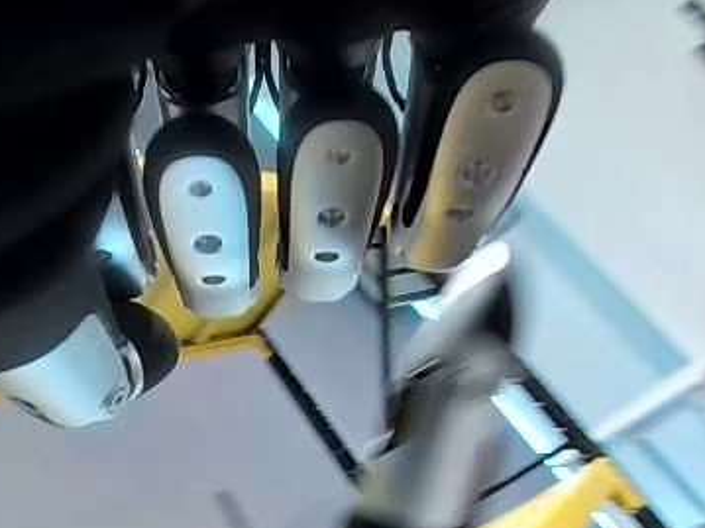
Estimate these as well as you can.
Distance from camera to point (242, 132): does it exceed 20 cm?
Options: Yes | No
No
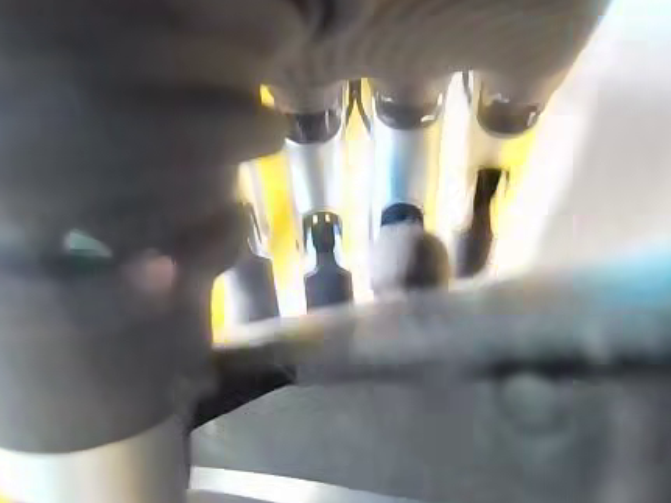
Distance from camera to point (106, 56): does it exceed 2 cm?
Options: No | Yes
Yes
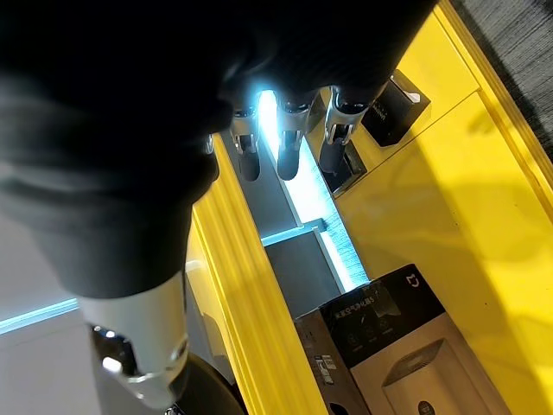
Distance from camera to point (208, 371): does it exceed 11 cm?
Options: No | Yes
Yes
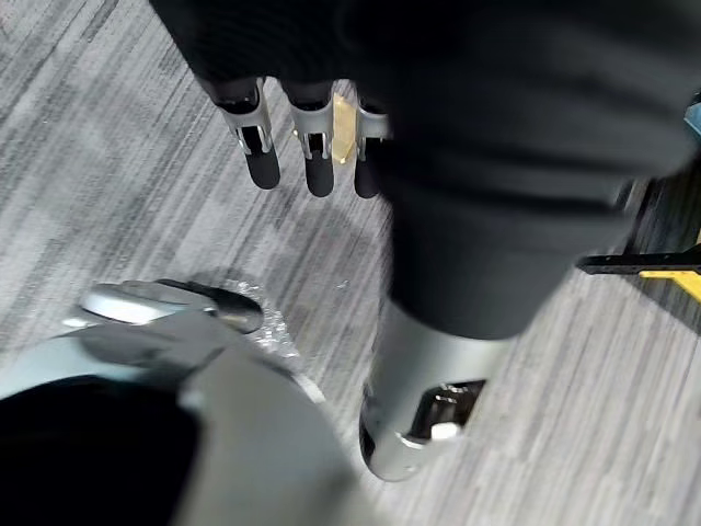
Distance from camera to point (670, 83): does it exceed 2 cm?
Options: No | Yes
Yes
